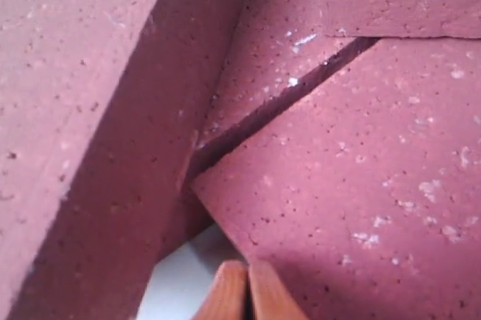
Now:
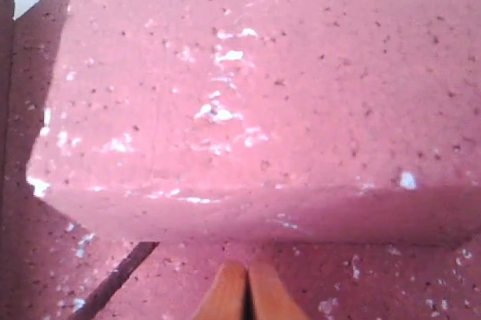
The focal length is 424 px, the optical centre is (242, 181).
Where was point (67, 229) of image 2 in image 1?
[286, 34]
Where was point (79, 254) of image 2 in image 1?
[295, 50]
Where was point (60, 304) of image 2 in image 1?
[277, 80]
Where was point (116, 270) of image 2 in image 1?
[325, 62]
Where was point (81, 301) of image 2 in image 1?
[295, 80]
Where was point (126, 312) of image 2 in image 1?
[332, 91]
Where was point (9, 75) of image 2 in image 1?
out of view
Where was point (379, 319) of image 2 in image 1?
out of view
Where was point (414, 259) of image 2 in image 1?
out of view
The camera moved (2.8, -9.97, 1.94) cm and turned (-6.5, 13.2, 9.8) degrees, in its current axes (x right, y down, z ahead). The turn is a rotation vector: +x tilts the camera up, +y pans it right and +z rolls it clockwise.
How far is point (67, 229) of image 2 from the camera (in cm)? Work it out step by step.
Match in image 1: (286, 34)
Lens distortion: small
With the camera's turn undone = (286, 34) rotated by (6.5, -13.2, -9.8) degrees = (156, -21)
Disparity in y = -21 - 229 = -250 px
Pixels from centre = -21 - 181 = -202 px
Depth = (focal length * move down - pixels from centre * move ahead) / disparity = (424 * (-9.97) - (-202) * 1.94) / (-250) = (-4227.28 - (-391.88)) / (-250) = -3835.4 / (-250) = 15.3 cm
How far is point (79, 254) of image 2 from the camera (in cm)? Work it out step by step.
Match in image 1: (295, 50)
Lens distortion: small
With the camera's turn undone = (295, 50) rotated by (6.5, -13.2, -9.8) degrees = (169, -4)
Disparity in y = -4 - 254 = -258 px
Pixels from centre = -4 - 181 = -185 px
Depth = (focal length * move down - pixels from centre * move ahead) / disparity = (424 * (-9.97) - (-185) * 1.94) / (-258) = (-4227.28 - (-358.9)) / (-258) = -3868.38 / (-258) = 15.0 cm
